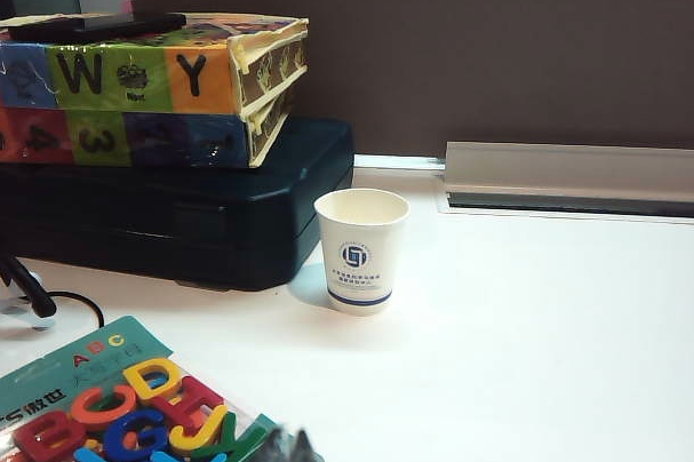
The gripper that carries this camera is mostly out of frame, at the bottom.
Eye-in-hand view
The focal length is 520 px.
| the cup seen at (x=352, y=275) side relative to gripper (left/right) | right |
| the cup seen at (x=352, y=275) approach-axis distance ahead of gripper (mm) | 271 |
